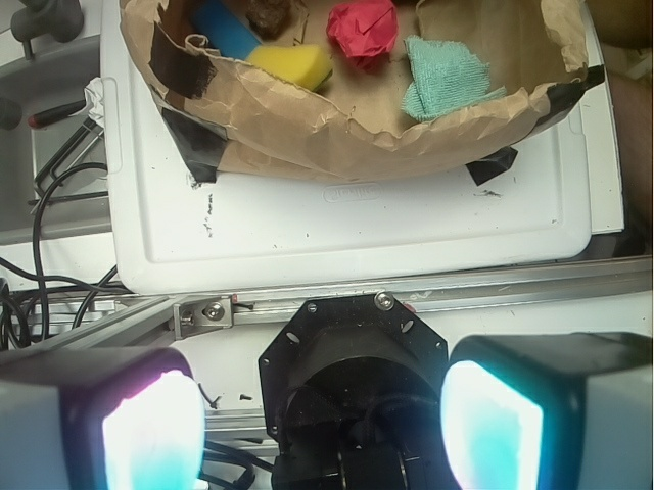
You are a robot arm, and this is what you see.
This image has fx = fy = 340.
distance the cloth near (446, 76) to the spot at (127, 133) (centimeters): 27.5
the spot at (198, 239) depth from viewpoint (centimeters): 30.4
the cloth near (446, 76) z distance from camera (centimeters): 25.1
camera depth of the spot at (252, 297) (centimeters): 30.6
